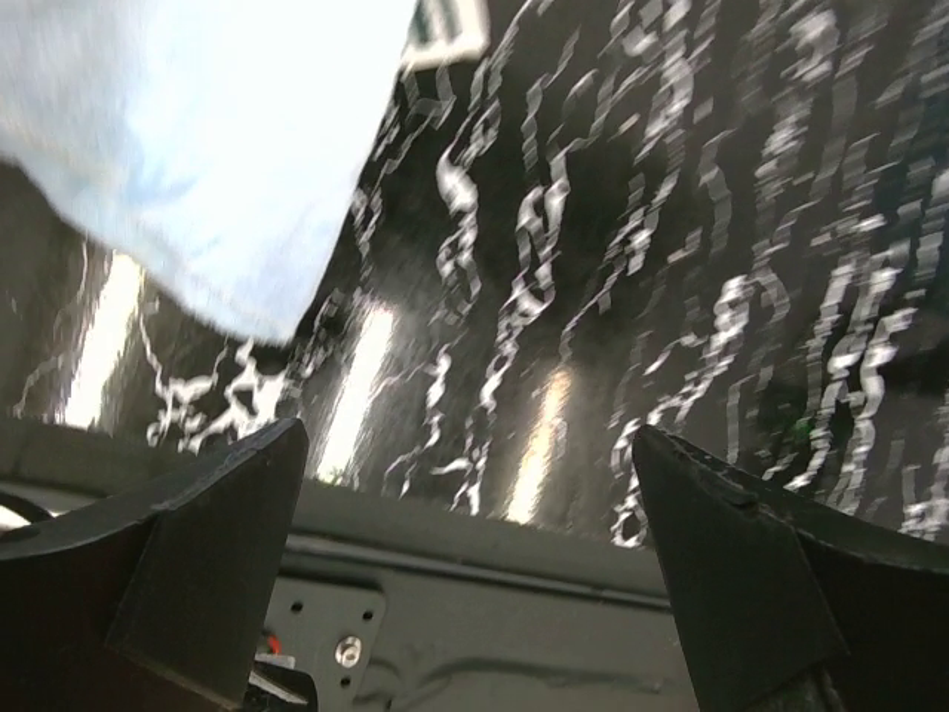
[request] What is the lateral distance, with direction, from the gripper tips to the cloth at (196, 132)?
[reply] left: 118 mm
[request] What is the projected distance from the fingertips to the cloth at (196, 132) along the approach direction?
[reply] roughly 148 mm
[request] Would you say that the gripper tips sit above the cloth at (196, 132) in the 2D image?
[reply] no
